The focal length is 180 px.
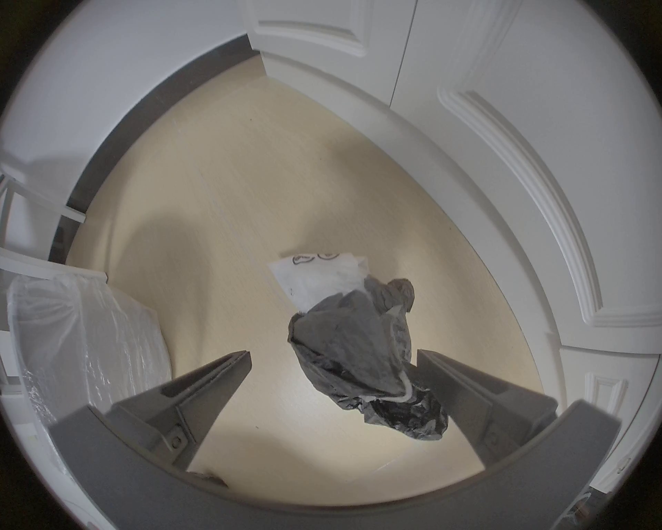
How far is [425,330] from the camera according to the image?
21.6 centimetres

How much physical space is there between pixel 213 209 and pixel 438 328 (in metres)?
0.379

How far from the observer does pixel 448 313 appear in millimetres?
219

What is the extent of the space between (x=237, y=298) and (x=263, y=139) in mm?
272

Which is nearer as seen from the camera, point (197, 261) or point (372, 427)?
point (372, 427)

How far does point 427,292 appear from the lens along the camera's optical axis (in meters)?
0.223

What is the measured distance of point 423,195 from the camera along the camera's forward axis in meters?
0.245

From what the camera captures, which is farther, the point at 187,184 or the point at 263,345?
the point at 187,184

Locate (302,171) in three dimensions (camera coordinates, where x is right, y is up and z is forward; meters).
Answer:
(-0.044, 0.145, 0.252)

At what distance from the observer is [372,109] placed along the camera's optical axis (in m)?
0.198

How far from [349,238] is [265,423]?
11.41 inches

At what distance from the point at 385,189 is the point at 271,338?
262 millimetres

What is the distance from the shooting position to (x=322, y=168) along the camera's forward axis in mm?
252

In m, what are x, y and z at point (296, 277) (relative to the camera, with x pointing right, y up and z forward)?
(-0.034, -0.011, 0.170)

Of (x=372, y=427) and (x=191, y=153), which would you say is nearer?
(x=372, y=427)

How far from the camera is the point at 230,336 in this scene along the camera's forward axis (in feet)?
0.707

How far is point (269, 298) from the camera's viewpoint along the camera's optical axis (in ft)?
0.733

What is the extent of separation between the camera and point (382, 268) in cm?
22.8

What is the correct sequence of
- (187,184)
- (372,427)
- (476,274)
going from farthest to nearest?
(187,184) > (476,274) > (372,427)

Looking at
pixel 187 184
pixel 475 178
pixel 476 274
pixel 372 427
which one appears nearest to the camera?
pixel 475 178

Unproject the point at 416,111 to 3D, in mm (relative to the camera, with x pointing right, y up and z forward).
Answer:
(93, 170, 144)

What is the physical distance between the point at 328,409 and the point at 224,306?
19.9cm

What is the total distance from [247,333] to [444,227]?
319mm
